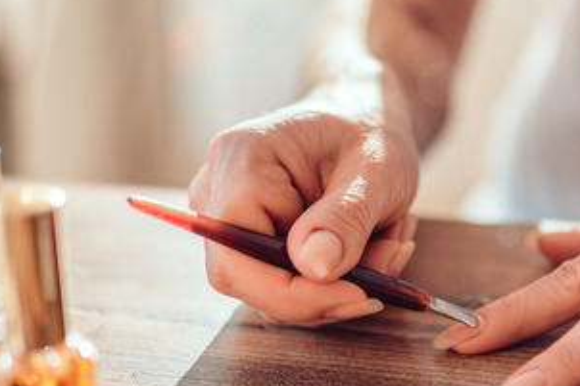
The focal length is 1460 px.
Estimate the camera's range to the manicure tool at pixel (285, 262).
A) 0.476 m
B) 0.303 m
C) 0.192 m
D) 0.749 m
A
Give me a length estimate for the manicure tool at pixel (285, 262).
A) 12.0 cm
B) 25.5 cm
A
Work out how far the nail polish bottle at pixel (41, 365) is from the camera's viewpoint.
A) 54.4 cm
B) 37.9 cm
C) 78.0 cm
B
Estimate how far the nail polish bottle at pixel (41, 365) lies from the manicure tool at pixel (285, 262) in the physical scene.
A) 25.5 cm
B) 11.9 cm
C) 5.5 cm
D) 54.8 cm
B
